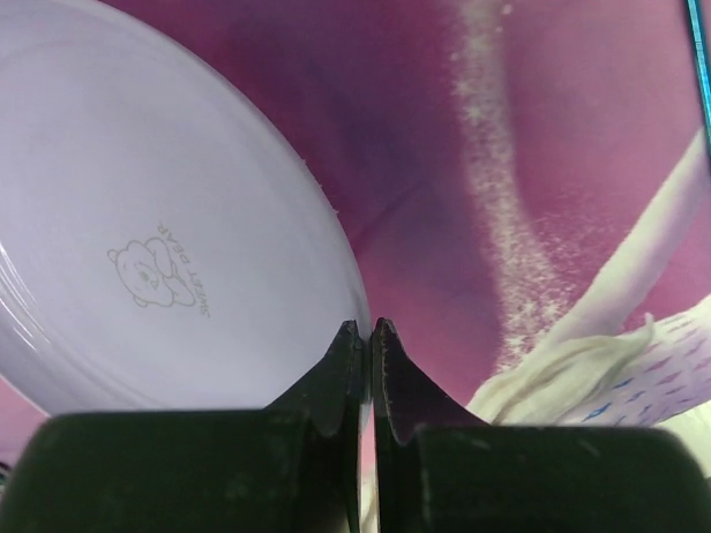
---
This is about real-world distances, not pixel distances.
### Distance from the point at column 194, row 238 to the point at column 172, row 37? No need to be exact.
0.07 m.

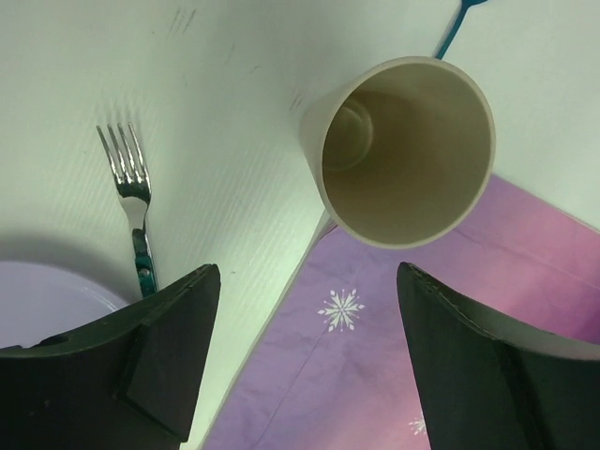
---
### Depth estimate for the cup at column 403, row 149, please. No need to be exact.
0.24 m.

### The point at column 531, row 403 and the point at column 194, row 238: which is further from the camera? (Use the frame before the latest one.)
The point at column 531, row 403.

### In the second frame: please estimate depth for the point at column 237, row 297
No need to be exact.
0.31 m.

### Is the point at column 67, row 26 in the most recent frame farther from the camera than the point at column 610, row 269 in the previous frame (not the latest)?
Yes.

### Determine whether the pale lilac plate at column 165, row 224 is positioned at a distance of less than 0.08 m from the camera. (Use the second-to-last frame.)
No.

